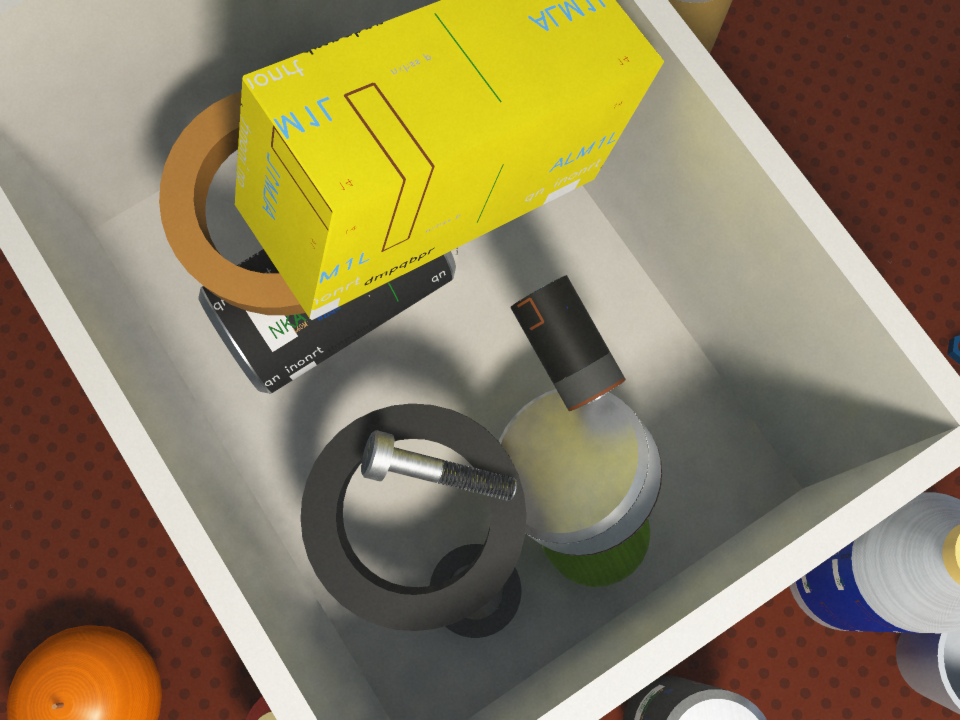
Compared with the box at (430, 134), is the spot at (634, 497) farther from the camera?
yes
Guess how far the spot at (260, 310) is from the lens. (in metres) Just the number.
0.526
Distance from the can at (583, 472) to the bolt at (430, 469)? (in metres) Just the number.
0.087
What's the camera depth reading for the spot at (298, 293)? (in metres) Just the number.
0.477
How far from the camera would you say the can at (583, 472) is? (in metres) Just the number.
0.553
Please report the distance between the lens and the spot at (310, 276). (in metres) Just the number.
0.454
